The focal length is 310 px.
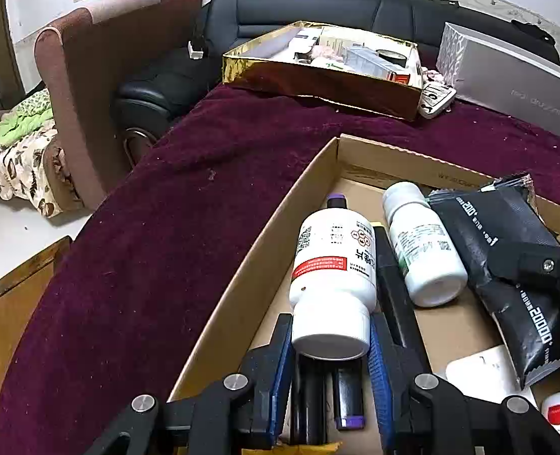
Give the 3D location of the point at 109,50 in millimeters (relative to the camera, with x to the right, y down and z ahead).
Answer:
(-681, -679, 916)

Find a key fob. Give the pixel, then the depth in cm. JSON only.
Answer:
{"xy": [437, 99], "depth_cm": 32.5}

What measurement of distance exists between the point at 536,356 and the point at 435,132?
10.92 inches

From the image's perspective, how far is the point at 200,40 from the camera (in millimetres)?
1266

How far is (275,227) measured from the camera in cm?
16.2

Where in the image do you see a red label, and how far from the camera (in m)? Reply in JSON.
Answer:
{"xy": [336, 264], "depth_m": 0.109}

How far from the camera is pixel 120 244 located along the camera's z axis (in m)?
0.192

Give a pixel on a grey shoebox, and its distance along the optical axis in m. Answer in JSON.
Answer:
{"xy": [528, 92], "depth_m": 0.305}

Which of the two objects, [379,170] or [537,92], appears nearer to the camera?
[379,170]

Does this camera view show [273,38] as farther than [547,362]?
Yes

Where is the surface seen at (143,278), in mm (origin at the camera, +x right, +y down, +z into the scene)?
(-85, 30, 177)

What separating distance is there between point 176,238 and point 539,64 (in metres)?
0.681

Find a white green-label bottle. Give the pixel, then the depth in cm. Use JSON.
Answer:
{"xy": [422, 248], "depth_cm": 14.8}

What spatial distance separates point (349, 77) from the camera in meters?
0.290

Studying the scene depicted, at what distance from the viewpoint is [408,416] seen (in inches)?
2.41

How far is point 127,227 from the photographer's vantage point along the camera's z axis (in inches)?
7.96

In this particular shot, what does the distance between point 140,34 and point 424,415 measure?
57.34 inches

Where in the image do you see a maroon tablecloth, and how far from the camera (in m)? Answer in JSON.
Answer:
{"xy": [176, 208], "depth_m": 0.217}

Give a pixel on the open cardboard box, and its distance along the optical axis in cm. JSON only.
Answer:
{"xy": [246, 268], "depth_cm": 14.1}

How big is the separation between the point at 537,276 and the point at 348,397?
0.315ft

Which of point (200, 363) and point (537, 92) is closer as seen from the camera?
point (200, 363)

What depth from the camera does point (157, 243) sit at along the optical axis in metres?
0.195

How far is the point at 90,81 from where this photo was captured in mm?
894
